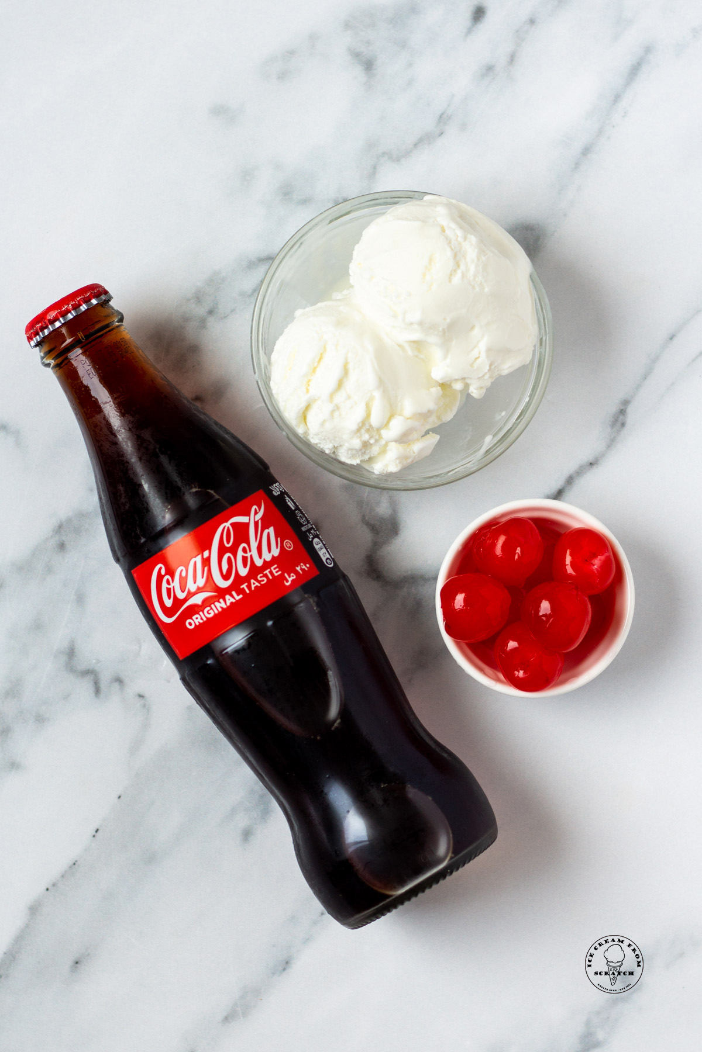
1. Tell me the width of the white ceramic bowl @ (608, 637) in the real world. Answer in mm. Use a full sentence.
For the white ceramic bowl @ (608, 637), the width is 67 mm.
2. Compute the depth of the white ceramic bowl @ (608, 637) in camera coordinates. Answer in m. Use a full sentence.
The range from the camera to the white ceramic bowl @ (608, 637) is 0.346 m.
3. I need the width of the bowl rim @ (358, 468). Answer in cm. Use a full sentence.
The physical width of the bowl rim @ (358, 468) comes out to 10.4 cm.
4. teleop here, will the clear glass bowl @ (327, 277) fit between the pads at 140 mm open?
yes
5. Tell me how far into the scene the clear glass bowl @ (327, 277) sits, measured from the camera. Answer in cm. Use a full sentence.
The range from the camera to the clear glass bowl @ (327, 277) is 36.1 cm.
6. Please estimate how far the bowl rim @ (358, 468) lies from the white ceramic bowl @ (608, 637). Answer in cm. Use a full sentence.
The 3D distance between the bowl rim @ (358, 468) and the white ceramic bowl @ (608, 637) comes to 10.3 cm.
